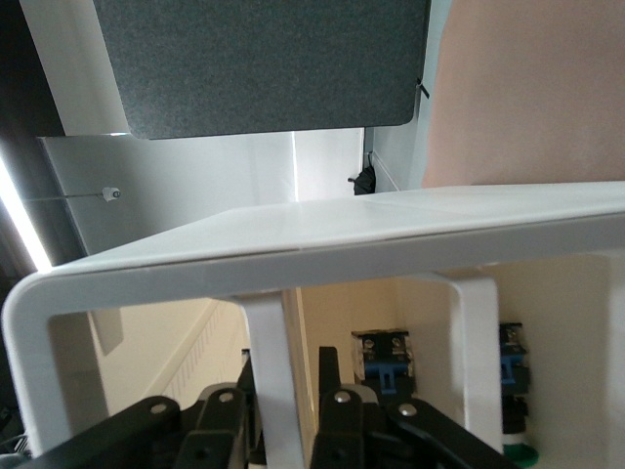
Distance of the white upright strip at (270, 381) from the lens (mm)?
117 mm
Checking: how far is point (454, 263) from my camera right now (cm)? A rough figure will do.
11 cm
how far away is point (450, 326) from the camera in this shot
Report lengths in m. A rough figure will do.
0.13 m
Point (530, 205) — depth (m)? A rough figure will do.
0.14 m
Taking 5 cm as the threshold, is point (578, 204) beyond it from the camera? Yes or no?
yes
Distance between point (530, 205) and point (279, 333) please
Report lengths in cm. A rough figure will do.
11 cm
